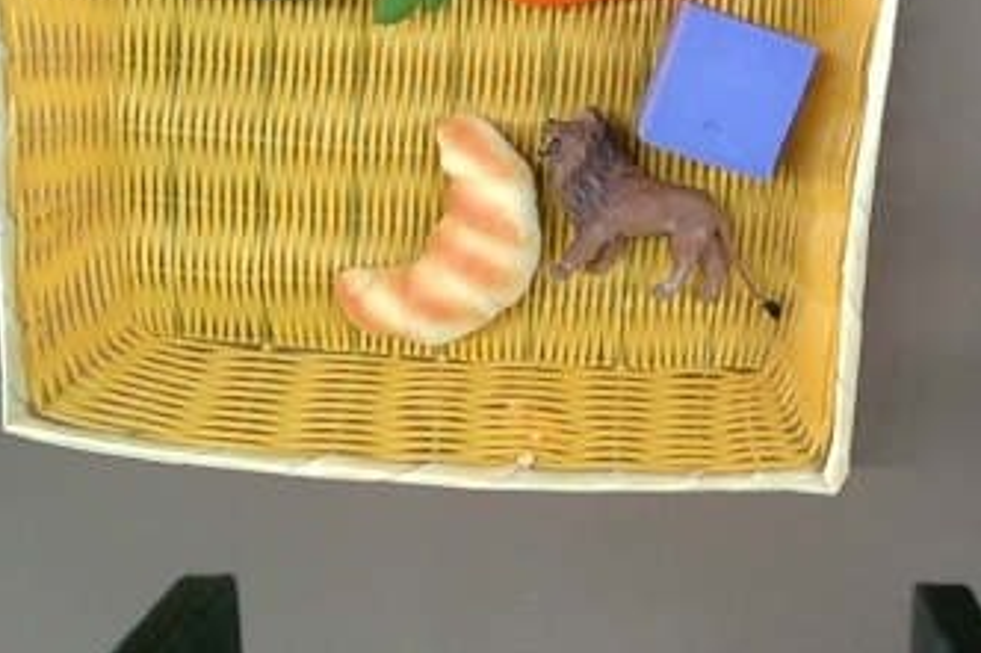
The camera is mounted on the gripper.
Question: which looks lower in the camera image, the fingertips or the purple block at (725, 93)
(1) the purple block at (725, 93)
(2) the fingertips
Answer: (2) the fingertips

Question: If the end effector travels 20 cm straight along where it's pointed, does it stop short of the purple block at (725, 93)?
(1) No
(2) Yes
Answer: (2) Yes

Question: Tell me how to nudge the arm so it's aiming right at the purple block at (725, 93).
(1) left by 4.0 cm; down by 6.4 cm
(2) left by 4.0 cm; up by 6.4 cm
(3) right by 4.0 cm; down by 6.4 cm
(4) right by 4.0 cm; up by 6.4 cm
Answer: (4) right by 4.0 cm; up by 6.4 cm

